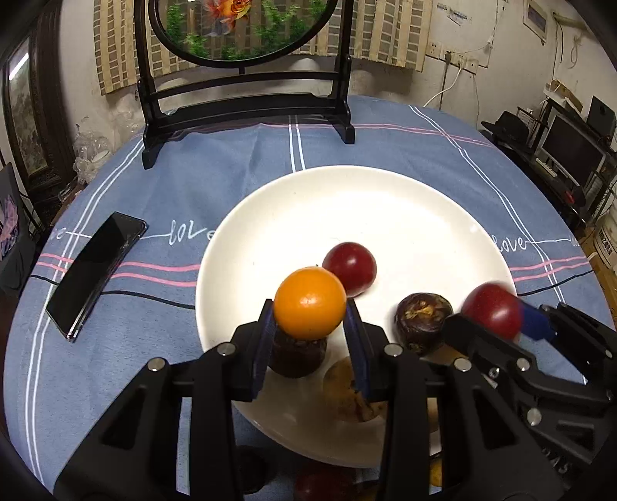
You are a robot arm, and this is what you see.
Prompt: How much distance separates the camera from the point at (198, 76)? (in centimetres) Tell me briefly.
Response: 75.4 centimeters, roughly.

Prompt: Tell me how far into the scene the point at (286, 438) sits, measured from the camera. (in centimetres) Tell me briefly.
Response: Approximately 8.8 centimeters.

Prompt: Please determine whether the point at (289, 175) is closer to the camera than the point at (430, 118).
Response: Yes

Prompt: How far does the camera sit from the point at (252, 395)? (in centimetres) Tell me briefly.
Response: Around 6.4 centimeters.

Prompt: What is the distance between the camera and the point at (265, 415)? (in centimetres) Answer in a sentence.
Response: The camera is 10.0 centimeters from the point at (265, 415).

Prompt: At what distance from the camera does the point at (248, 407) appear? (in centimetres) Answer in a sentence.
Response: The point at (248, 407) sits about 9.8 centimeters away.

Prompt: What is the Euclidean distance between the point at (198, 76) and the point at (252, 395)? (in centimetres) Answer in a sentence.
Response: That's roughly 113.2 centimeters.

Prompt: How much is the distance from the point at (265, 415) to the point at (286, 438)? (in centimetres) Tell me briefly.
Response: Best guess: 1.8 centimeters.

